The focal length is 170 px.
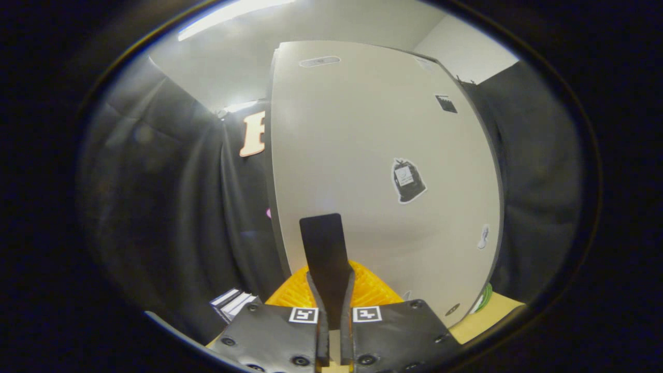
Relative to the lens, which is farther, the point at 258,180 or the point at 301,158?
the point at 258,180

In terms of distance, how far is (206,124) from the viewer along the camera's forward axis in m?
0.638

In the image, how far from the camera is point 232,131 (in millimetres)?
768

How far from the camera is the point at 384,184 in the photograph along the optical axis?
0.543 feet

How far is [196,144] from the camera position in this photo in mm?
569

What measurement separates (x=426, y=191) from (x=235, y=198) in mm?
812

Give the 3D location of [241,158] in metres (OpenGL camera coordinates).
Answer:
(-0.465, 0.195, -0.733)

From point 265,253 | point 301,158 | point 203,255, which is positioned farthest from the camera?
point 265,253

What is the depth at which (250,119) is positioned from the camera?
2.458ft

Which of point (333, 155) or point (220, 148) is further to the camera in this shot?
point (220, 148)

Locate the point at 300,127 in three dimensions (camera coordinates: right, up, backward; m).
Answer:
(-0.036, 0.077, -0.158)

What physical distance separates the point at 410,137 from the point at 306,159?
0.122 meters

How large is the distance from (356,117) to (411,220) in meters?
0.141

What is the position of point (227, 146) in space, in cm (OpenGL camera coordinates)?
(-59.0, 29.0, -76.0)

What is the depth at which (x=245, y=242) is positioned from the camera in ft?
2.324

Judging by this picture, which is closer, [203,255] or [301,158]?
[301,158]

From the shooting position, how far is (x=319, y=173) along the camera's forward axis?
0.156 meters

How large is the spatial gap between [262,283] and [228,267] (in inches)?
7.74

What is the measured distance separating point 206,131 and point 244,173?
14.59 inches

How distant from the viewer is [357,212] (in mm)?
158

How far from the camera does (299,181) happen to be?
153 millimetres

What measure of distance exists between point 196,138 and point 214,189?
31.2 cm

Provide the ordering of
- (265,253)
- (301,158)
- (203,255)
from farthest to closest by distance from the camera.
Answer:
(265,253)
(203,255)
(301,158)
